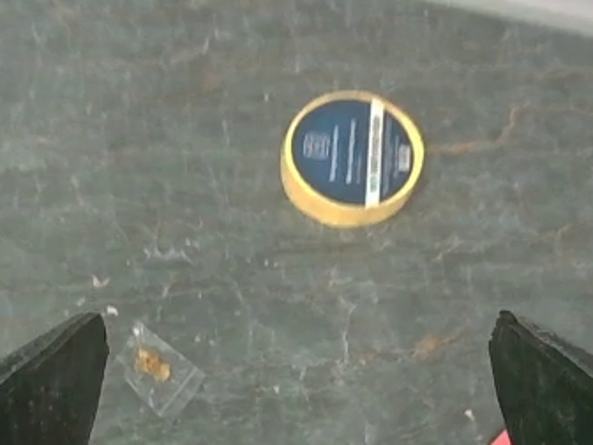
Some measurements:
(1) Camera distance of the surface at x=195, y=105, in m? Tell me briefly.
Solution: Looking through the camera, the surface at x=195, y=105 is about 0.571 metres away.
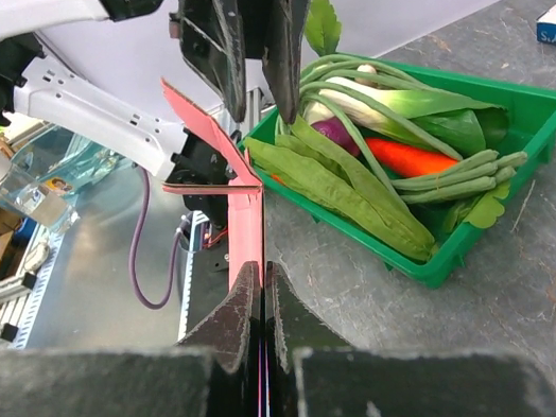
(2) Camera distance of the surface at x=360, y=325, in m? Tell me briefly.
Solution: Looking through the camera, the surface at x=360, y=325 is about 0.445 metres away.
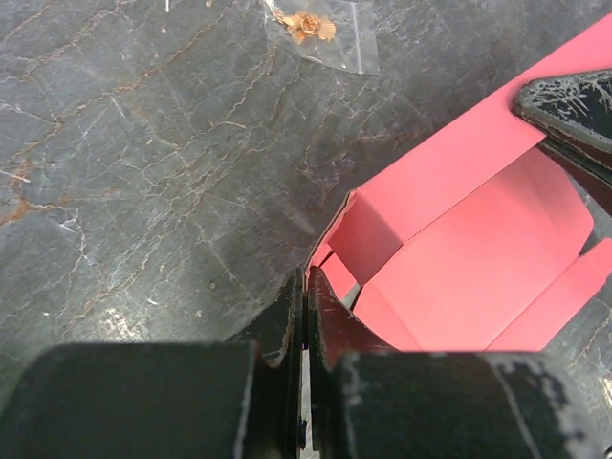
(3) Camera distance of the surface at x=83, y=135, in m? Tell me briefly.
Solution: Looking through the camera, the surface at x=83, y=135 is about 0.165 metres away.
